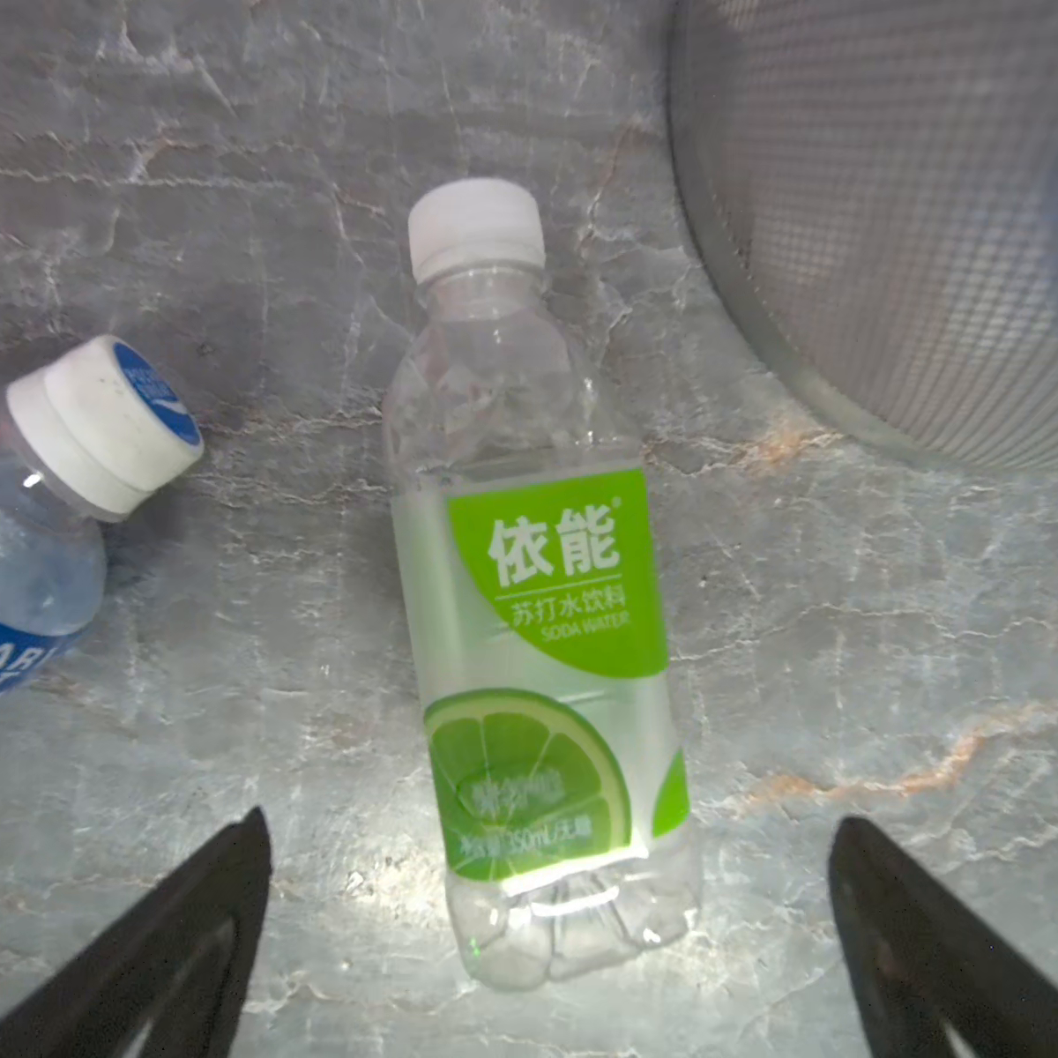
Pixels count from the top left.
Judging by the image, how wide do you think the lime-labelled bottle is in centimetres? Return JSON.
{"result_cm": 5.2}
